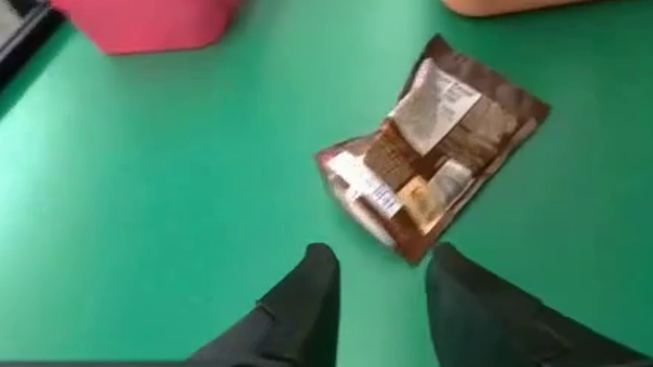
I'm trying to tell which is farther from the camera, the point at <102, 119> or the point at <591, 52>. Tell me briefly.
It would be the point at <102, 119>.

I'm trying to tell which is farther from the camera, the point at <184, 82> or the point at <628, 361>. Tell me briefly.
It would be the point at <184, 82>.

Range to the point at <173, 290>? Tell me briefly.
246 mm or so.

Estimate the real-world distance between the point at <102, 119> and the point at <628, 361>. Tell me briefly.
I get 365 mm.

Please report the distance between the lens and the point at <310, 193>. Tell me briefly.
Estimated at 268 mm.

What distance separates the point at <117, 250> from the camera? Tell me briefly.
It's about 271 mm away.

How far is the point at <310, 193> away from the point at <117, 250>? Tell me briefly.
My estimate is 113 mm.

